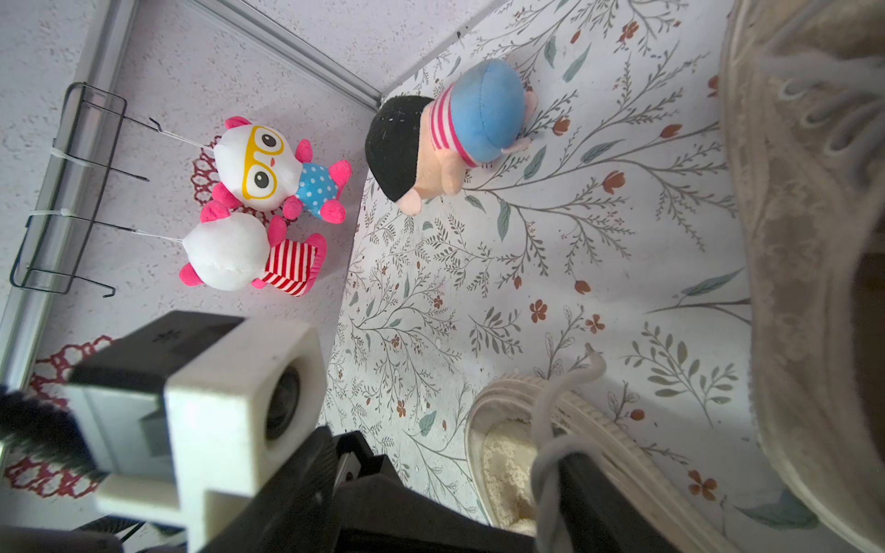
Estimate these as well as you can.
If the shoelace at <554, 448> tows the beige shoe at <803, 67> behind it, which way is the pair heading in the image, left or right?
[A] left
[B] right
[A] left
Moving sideways, through which edge could the beige shoe at <803, 67> leave the frame after the shorter trip: right or left?
[A] right
[B] left
[A] right
